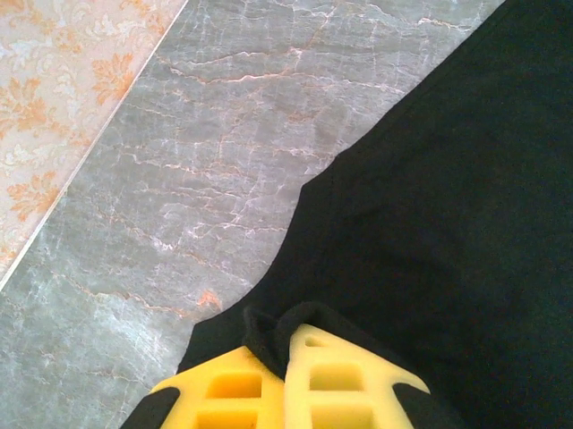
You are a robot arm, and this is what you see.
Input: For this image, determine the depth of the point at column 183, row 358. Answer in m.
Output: About 0.249 m.
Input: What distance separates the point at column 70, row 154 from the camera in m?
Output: About 0.340 m.
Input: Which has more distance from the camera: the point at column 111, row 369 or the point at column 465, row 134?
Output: The point at column 111, row 369.
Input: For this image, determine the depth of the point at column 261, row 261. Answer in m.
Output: About 0.247 m.
